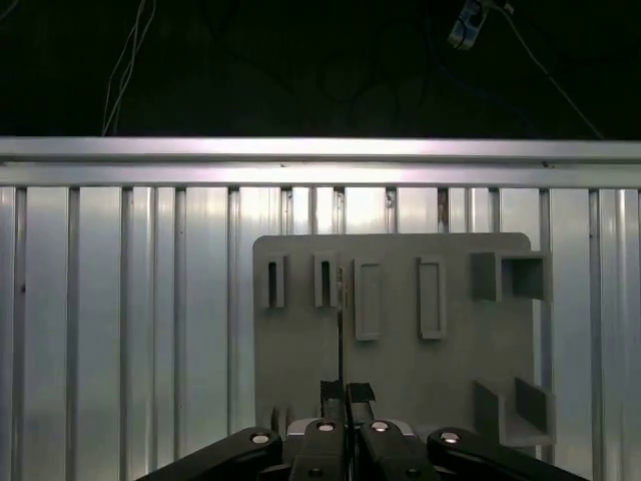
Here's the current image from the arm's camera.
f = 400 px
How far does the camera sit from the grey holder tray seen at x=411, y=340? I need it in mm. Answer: 290
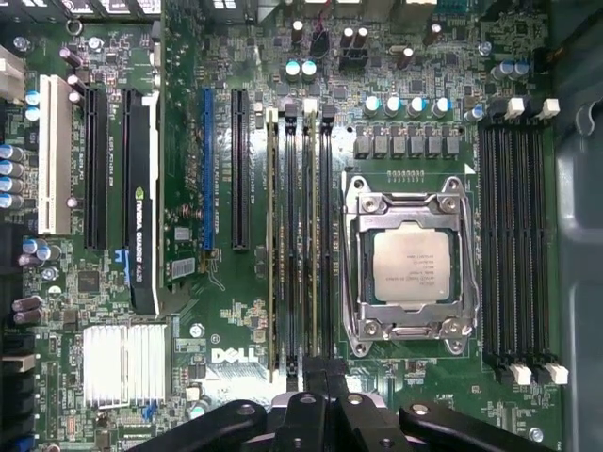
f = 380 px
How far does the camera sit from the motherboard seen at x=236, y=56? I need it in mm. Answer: 217
